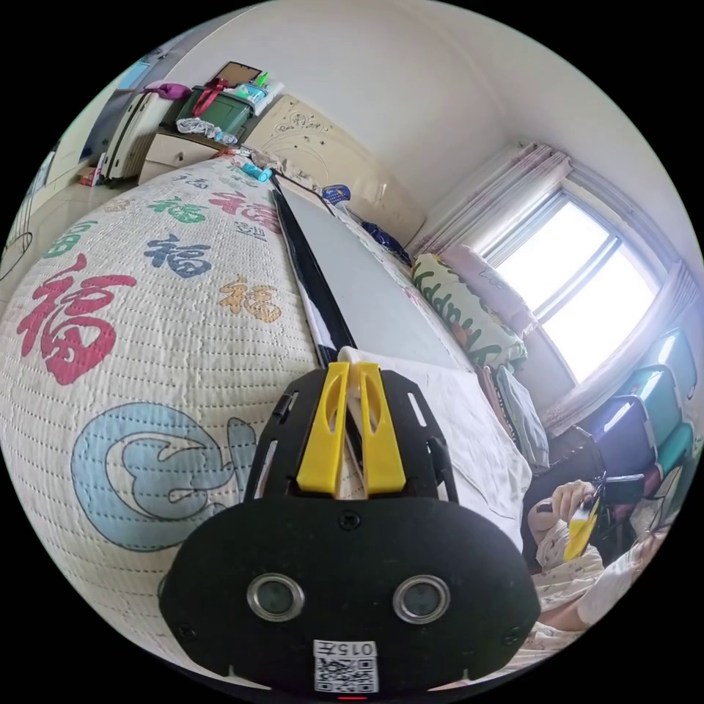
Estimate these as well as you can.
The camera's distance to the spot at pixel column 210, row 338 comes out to 0.23 m.
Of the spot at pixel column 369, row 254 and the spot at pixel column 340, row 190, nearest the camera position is the spot at pixel column 369, row 254.
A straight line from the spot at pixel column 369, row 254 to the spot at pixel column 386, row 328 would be 0.99 m long.
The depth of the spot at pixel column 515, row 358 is 1.48 m.
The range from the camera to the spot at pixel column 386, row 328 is 0.58 m.
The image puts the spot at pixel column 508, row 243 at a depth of 2.52 m.
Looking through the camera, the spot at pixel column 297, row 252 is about 0.52 m away.
